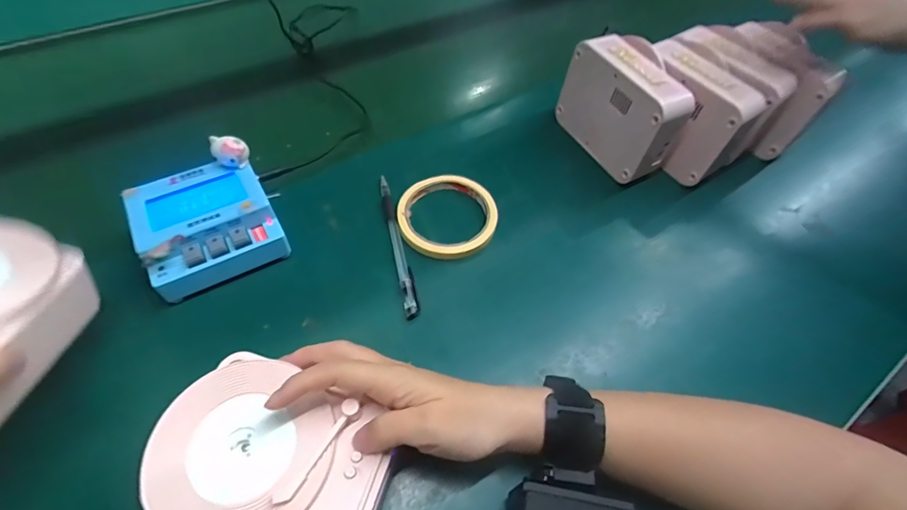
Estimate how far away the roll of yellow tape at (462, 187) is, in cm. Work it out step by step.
Opposite edges: (396, 217), (498, 217)
Real span parallel to the image plane ≈ 9.6 cm
Span in pixels = 498 - 396 = 102 px
Focal length ≈ 440 px
Distance from the camera = focal length · real span / span in pixels = 440 · 9.6 / 102 = 41.4 cm
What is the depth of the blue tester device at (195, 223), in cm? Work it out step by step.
Opposite edges: (136, 252), (269, 197)
Real span parallel to the image plane ≈ 12.1 cm
Span in pixels = √((269 - 136)² + (252 - 197)²) = 144 px
Distance from the camera = focal length · real span / span in pixels = 440 · 12.1 / 144 = 37.0 cm
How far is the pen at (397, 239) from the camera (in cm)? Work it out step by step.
Opposite edges: (383, 176), (414, 318)
Real span parallel to the image plane ≈ 13.0 cm
Span in pixels = √((414 - 383)² + (318 - 176)²) = 145 px
Distance from the camera = focal length · real span / span in pixels = 440 · 13.0 / 145 = 39.4 cm
